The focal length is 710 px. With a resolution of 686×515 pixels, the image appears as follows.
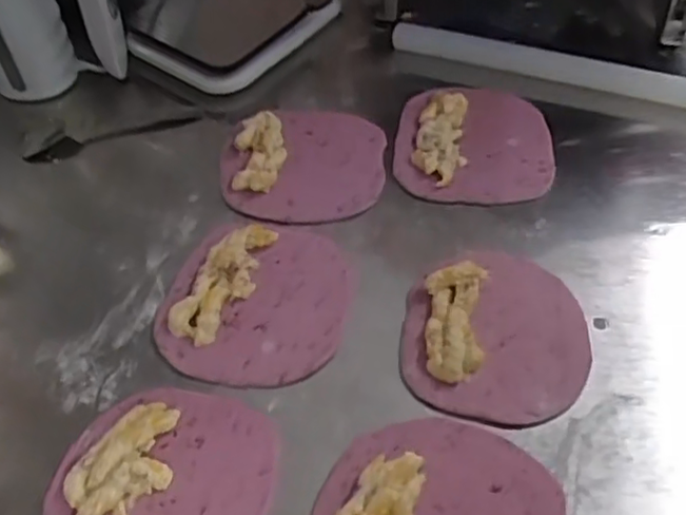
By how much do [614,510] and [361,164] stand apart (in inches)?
12.98

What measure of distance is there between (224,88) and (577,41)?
378mm

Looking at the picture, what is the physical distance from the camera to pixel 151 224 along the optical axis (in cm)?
58.8

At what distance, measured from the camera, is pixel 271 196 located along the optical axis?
58.4cm

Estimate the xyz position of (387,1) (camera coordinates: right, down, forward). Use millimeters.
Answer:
(45, -258, 713)

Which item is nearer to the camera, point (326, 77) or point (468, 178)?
point (468, 178)

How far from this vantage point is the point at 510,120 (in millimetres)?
632

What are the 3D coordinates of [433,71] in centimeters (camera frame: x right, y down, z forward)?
(9.2, -18.9, 71.8)

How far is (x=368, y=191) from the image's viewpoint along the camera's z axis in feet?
1.933

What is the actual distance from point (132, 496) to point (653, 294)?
39.1 cm

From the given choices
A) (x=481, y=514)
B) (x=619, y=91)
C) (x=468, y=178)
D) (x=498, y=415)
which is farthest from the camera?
(x=619, y=91)

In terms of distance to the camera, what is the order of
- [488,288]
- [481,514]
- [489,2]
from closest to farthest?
[481,514]
[488,288]
[489,2]

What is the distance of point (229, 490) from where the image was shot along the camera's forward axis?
1.443 feet

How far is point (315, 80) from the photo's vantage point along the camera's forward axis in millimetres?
681

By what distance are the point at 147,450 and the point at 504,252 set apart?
0.300 m

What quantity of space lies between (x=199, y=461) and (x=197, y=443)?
1.2 cm

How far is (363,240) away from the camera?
0.559 m

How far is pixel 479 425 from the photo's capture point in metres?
0.466

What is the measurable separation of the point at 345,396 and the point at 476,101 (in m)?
0.308

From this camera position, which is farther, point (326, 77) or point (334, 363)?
point (326, 77)

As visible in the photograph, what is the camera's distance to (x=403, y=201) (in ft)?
1.931

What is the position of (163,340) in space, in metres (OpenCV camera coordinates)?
(-0.126, 0.058, 0.498)

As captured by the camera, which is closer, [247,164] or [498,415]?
[498,415]
